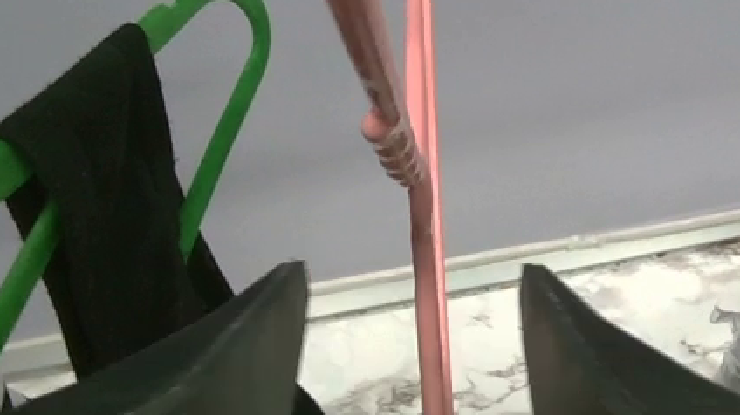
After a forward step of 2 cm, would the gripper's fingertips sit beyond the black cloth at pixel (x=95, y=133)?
no
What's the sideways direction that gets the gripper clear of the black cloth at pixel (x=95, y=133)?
right
